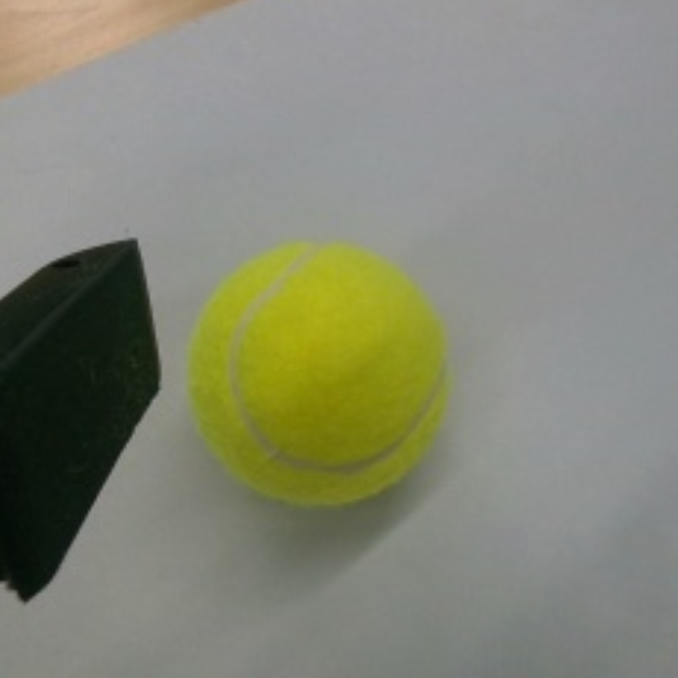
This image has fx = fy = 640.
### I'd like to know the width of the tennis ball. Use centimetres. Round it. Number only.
6

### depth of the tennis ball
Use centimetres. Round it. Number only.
14

